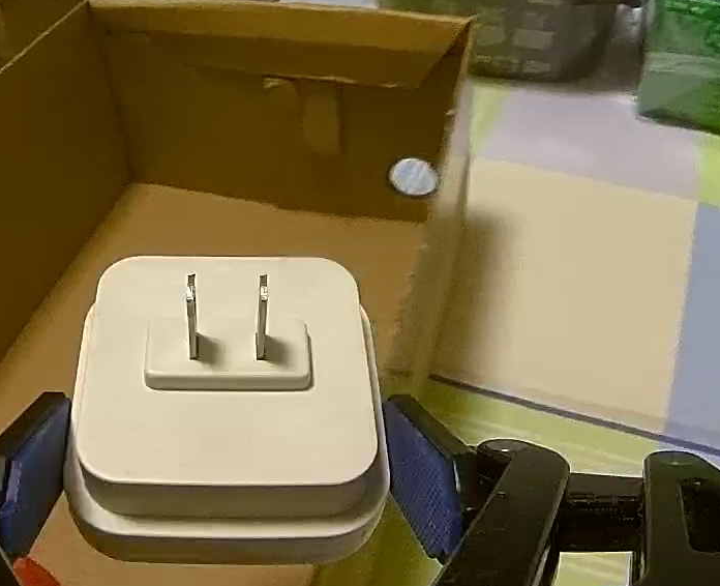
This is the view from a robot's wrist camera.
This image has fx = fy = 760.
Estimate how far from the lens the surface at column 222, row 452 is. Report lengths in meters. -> 0.121
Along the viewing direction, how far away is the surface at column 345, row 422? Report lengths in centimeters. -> 12.7
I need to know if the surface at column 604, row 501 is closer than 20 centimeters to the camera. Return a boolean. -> True
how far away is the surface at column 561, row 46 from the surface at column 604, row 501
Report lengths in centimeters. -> 47.2
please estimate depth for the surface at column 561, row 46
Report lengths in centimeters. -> 50.9
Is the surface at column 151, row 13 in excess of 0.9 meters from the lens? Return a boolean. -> False
